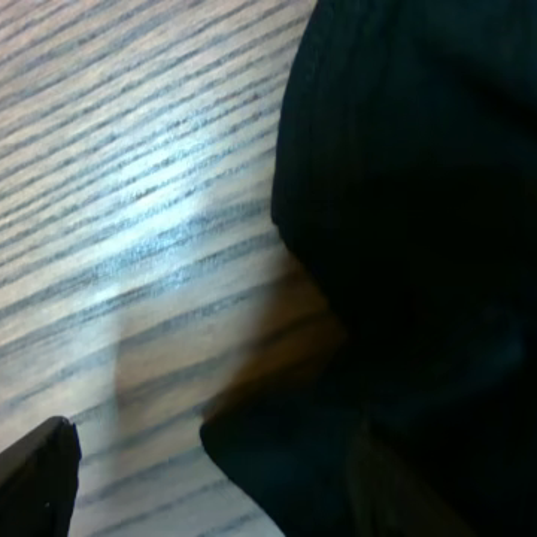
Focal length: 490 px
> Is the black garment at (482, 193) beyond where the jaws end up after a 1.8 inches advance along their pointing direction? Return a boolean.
False
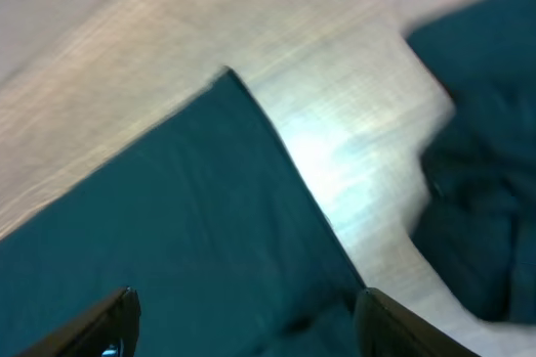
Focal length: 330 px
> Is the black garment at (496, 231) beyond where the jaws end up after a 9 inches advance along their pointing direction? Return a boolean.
False
